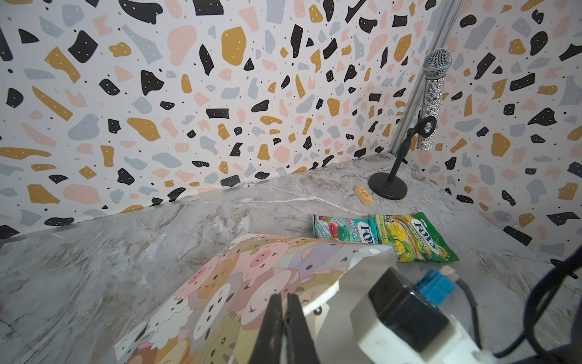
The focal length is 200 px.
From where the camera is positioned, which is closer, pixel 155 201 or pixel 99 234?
pixel 99 234

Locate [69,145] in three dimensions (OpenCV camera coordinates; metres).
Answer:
(-0.434, -0.088, 0.405)

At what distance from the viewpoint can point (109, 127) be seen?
0.416m

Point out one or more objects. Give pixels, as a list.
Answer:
- creased paper bag (252, 274)

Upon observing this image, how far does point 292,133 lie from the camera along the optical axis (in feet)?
2.021

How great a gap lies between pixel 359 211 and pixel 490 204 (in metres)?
0.416

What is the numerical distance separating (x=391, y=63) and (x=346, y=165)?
315mm

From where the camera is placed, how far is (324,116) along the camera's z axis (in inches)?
24.74

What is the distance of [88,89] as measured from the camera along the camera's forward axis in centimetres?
37.0

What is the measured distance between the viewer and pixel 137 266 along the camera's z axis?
1.339 ft

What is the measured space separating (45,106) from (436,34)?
0.968 metres

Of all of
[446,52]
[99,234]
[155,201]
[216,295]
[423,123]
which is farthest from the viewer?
[155,201]

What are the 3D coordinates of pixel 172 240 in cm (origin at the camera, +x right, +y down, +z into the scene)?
(-25.8, 10.0, 45.7)

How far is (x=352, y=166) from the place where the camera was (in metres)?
0.725

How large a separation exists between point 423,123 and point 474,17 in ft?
1.097

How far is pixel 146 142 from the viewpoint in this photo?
0.461 meters

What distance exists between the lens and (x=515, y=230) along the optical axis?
0.572 m

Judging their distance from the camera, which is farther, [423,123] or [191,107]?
[423,123]
